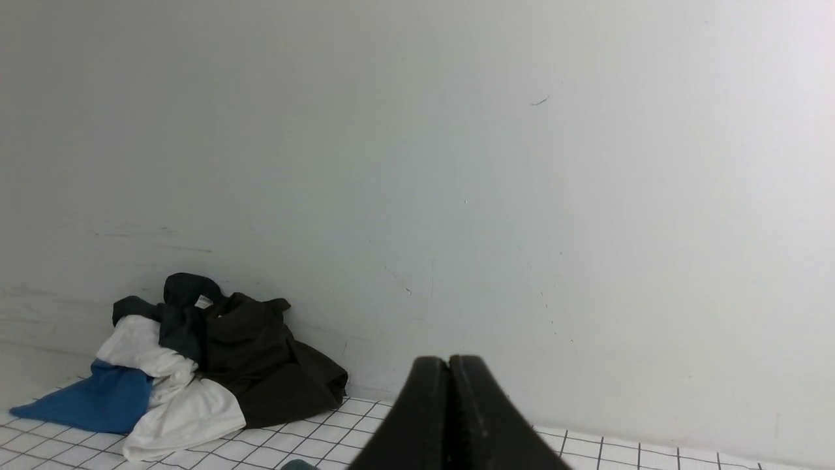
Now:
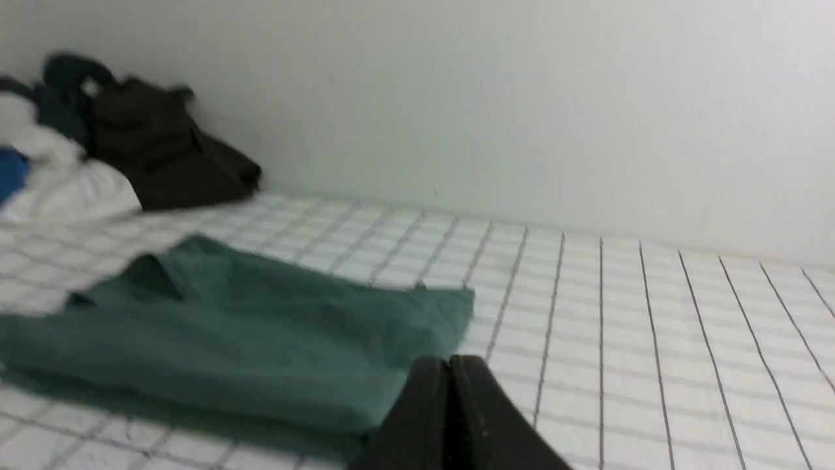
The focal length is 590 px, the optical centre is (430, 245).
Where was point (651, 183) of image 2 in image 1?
[721, 394]
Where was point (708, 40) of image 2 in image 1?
[758, 267]
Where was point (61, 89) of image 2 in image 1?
[179, 308]
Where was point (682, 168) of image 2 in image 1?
[751, 381]
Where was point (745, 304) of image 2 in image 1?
out of view
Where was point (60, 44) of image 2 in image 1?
[179, 266]
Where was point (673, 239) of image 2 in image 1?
[752, 450]
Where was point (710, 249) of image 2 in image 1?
[791, 459]
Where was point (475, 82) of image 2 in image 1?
[541, 301]
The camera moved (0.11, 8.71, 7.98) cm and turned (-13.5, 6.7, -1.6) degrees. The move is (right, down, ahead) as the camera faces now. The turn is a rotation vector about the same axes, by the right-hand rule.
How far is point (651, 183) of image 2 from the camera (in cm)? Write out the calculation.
Match in image 1: (721, 394)
Lens distortion: small
With the camera's turn undone = (721, 394) rotated by (13.5, -6.7, 1.6) degrees = (630, 255)
Parallax in y = 255 - 183 = 72 px
Pixels from centre = 255 - 245 = 10 px
Depth = (focal length × move down - pixels from centre × move ahead) / parallax = (590 × 8.71 - 10 × 7.98) / 72 = (5138.9 - 79.8) / 72 = 5059.1 / 72 = 70.3 cm
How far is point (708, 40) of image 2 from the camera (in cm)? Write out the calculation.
Match in image 1: (758, 267)
Lens distortion: small
With the camera's turn undone = (758, 267) rotated by (13.5, -6.7, 1.6) degrees = (678, 137)
Parallax in y = 137 - 40 = 97 px
Pixels from centre = 137 - 245 = -108 px
Depth = (focal length × move down - pixels from centre × move ahead) / parallax = (590 × 8.71 - (-108) × 7.98) / 97 = (5138.9 - (-861.84)) / 97 = 6000.74 / 97 = 61.9 cm
